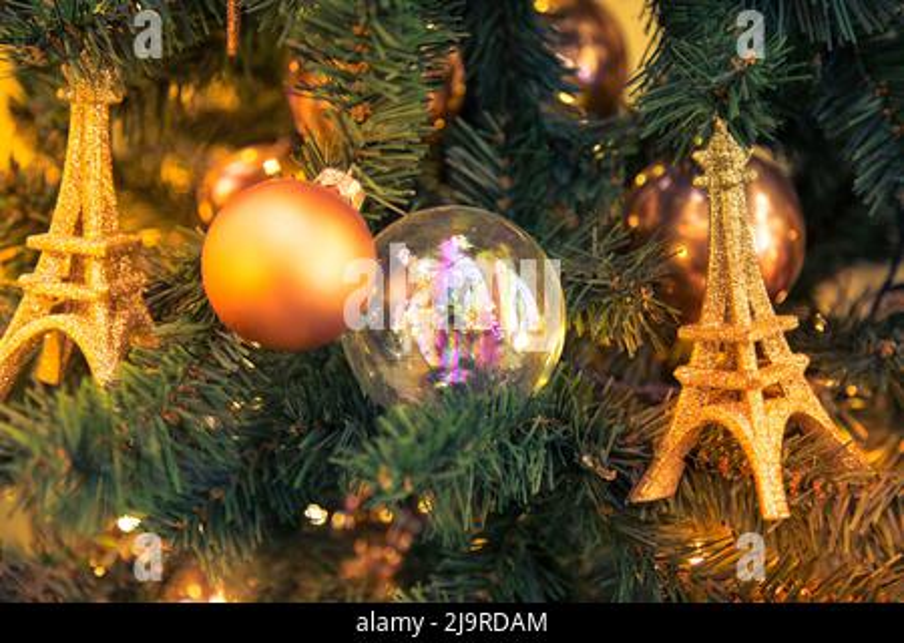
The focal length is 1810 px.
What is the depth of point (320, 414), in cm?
63.2
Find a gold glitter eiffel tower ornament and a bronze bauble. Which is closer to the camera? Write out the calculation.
Gold glitter eiffel tower ornament: at (740, 354), depth ≈ 63.2 cm
Bronze bauble: at (690, 228), depth ≈ 71.2 cm
Comparison: 63.2 < 71.2
Closer: gold glitter eiffel tower ornament
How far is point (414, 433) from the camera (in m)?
0.523
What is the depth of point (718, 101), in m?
0.580
